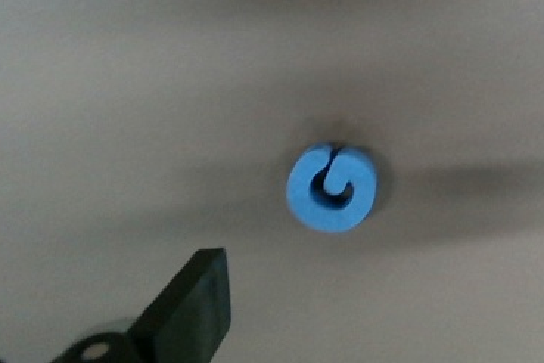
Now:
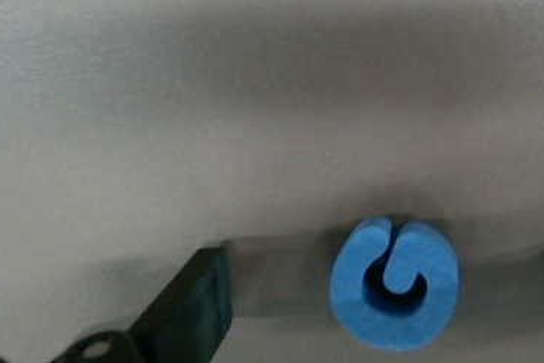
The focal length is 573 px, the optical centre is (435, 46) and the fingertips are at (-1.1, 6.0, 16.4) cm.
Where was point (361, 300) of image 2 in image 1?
[308, 198]
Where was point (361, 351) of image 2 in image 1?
[307, 233]
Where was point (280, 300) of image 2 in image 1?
[249, 196]
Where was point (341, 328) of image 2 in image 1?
[292, 216]
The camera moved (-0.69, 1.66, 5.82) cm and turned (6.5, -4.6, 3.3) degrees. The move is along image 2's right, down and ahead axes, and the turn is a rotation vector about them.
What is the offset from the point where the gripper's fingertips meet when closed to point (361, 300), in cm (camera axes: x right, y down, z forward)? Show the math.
In image 1: (308, 198)
Lens distortion: small
With the camera's turn undone = (308, 198) rotated by (-6.5, 4.6, -3.3) degrees = (363, 273)
Parallax in y = 273 − 300 = -27 px
Pixels from centre = 273 − 46 = 227 px
Depth = (focal length × move down − pixels from centre × move ahead) ÷ parallax = (573 × 1.66 − 227 × 5.82) ÷ (-27) = (951.18 − 1321.14) ÷ (-27) = -369.96 ÷ (-27) = 13.7 cm
Right of the camera = (x − centre x) × depth ÷ focal length = (361 − 435) × 13.7 ÷ 573 = -1.8 cm
Down from the camera = (y − centre y) × depth ÷ focal length = (300 − 46) × 13.7 ÷ 573 = 6.1 cm
Offset = (right, down, depth) − fingertips = (-1.8, 6.1, 13.7) − (-1.1, 6.0, 16.4) = (-0.7, 0.1, -2.7) cm
Between the fingers? maybe
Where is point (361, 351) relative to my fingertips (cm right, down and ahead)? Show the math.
In image 1: (307, 233)
Lens distortion: small
With the camera's turn undone = (307, 233) rotated by (-6.5, 4.6, -3.3) degrees = (363, 311)
Parallax in y = 311 − 351 = -40 px
Pixels from centre = 311 − 46 = 265 px
Depth = (focal length × move down − pixels from centre × move ahead) ÷ parallax = (573 × 1.66 − 265 × 5.82) ÷ (-40) = (951.18 − 1542.3) ÷ (-40) = -591.12 ÷ (-40) = 14.8 cm
Right of the camera = (x − centre x) × depth ÷ focal length = (361 − 435) × 14.8 ÷ 573 = -1.9 cm
Down from the camera = (y − centre y) × depth ÷ focal length = (351 − 46) × 14.8 ÷ 573 = 7.9 cm
Offset = (right, down, depth) − fingertips = (-1.9, 7.9, 14.8) − (-1.1, 6.0, 16.4) = (-0.8, 1.9, -1.6) cm
Between the fingers? maybe
